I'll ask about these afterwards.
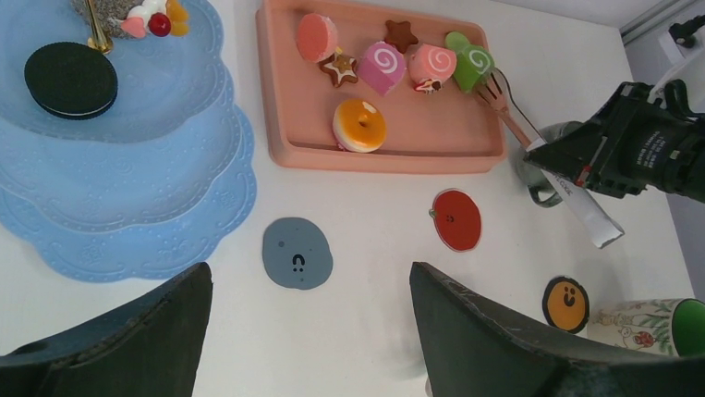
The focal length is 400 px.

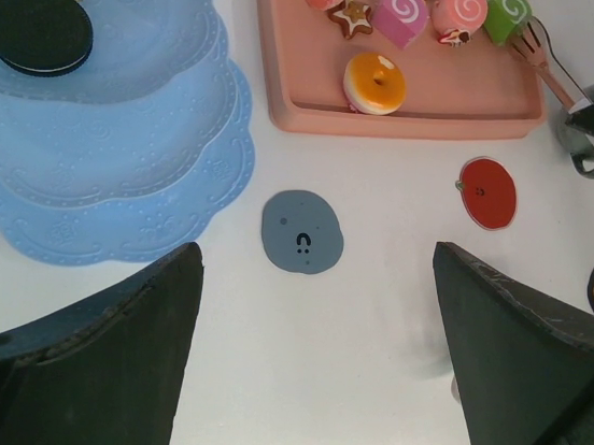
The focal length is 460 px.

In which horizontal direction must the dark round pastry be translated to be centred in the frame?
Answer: right
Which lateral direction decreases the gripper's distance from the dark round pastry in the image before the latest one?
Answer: left
